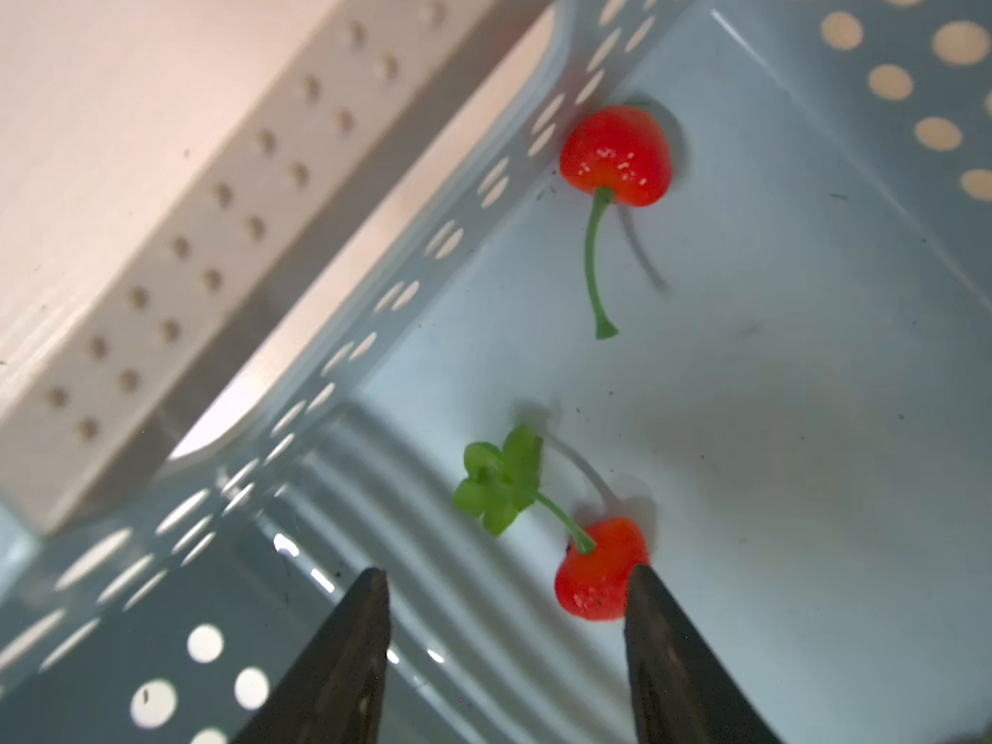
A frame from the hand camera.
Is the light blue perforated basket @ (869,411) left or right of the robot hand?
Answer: right
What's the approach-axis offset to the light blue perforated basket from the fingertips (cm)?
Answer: 4.8 centimeters
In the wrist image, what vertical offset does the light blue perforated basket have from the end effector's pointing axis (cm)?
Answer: up 0.9 centimeters
